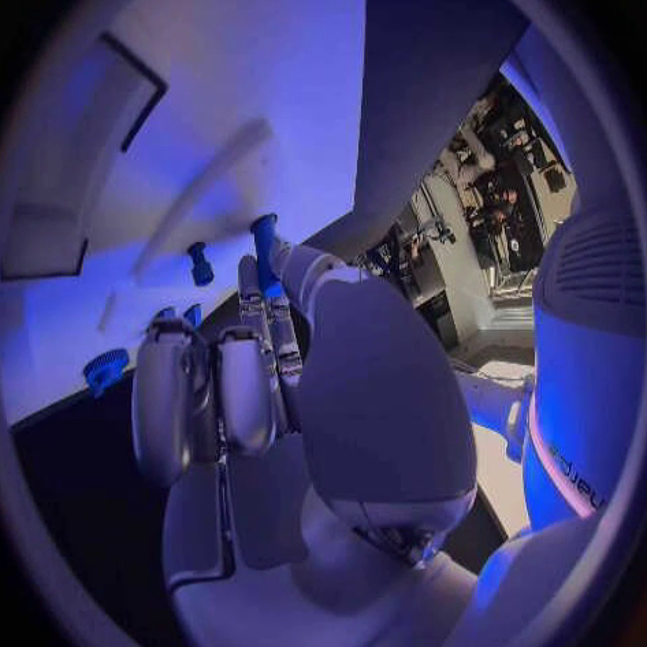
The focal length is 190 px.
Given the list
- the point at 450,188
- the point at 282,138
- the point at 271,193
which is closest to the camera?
the point at 282,138

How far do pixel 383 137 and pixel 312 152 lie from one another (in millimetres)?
63

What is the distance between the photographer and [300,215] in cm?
15.4

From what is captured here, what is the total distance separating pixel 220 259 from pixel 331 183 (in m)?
0.104

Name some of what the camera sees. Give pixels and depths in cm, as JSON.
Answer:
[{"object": "blue peg", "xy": [263, 248], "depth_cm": 11.8}]

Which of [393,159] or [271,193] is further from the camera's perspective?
[393,159]

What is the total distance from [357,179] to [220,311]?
0.870ft

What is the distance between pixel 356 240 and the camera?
1.261ft

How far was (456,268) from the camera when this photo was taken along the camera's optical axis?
90.80 inches

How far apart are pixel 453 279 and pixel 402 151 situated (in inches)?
115.98

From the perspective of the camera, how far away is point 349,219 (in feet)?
0.808

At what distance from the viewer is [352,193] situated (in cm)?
17.4

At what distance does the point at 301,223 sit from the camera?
171 millimetres

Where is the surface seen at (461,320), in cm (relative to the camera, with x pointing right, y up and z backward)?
(222.9, 3.2, -248.5)

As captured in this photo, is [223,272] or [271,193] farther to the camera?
[223,272]

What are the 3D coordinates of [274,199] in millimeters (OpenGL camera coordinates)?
(-33, 67, -109)

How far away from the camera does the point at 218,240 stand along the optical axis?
0.107 m

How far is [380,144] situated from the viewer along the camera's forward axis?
117mm
